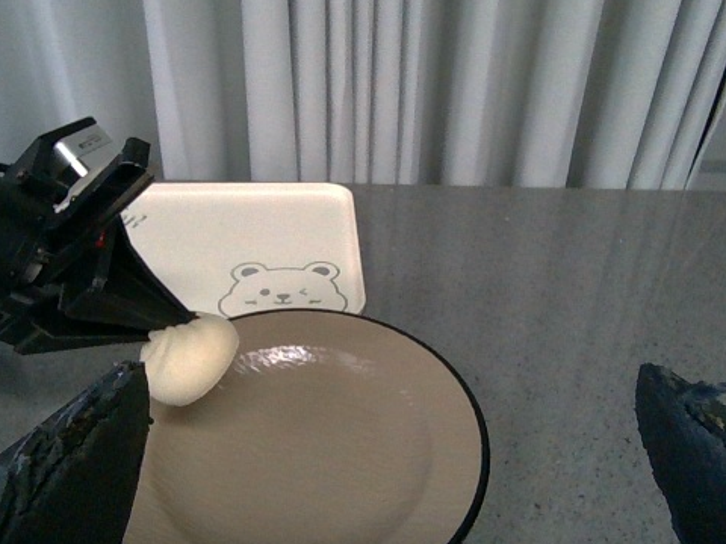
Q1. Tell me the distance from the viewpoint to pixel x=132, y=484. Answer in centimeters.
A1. 9.6cm.

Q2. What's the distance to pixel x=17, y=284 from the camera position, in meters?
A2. 0.267m.

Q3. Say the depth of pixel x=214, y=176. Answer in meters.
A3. 0.759m.

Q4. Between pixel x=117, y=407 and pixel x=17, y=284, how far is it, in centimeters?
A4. 21.7cm.

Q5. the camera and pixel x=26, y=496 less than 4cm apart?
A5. No.

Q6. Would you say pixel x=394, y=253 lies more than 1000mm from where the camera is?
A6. No.

